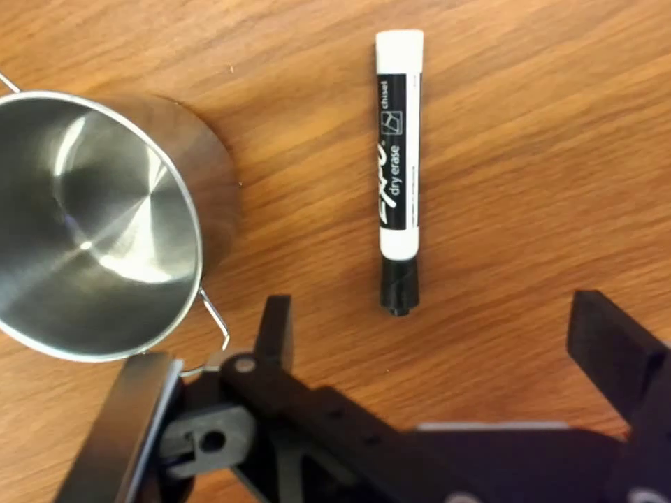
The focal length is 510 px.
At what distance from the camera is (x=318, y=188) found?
0.792ft

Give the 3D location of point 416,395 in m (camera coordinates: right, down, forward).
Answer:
(0.043, 0.077, 0.272)

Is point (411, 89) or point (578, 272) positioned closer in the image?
point (411, 89)

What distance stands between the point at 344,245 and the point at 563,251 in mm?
104

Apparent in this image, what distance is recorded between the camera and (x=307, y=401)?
0.094 m

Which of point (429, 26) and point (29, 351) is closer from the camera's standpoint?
point (429, 26)

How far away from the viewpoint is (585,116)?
0.221 metres

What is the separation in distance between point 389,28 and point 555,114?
3.19 inches

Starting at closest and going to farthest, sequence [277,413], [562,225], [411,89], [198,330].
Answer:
[277,413] → [411,89] → [562,225] → [198,330]

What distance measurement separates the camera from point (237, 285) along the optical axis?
0.857 ft

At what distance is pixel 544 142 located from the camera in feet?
0.743

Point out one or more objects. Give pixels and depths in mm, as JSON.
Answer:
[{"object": "black marker", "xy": [399, 154], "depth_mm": 220}, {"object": "small metal cup", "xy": [73, 230], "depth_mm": 250}, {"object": "reddish-brown table", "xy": [526, 175], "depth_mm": 232}]

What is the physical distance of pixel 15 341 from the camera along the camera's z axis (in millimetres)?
283

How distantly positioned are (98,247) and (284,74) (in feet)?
0.405

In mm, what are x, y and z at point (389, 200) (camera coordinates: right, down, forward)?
(24, -23, 229)

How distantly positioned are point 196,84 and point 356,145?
7.7 cm

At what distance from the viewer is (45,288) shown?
218 mm

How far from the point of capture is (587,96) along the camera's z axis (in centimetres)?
21.9
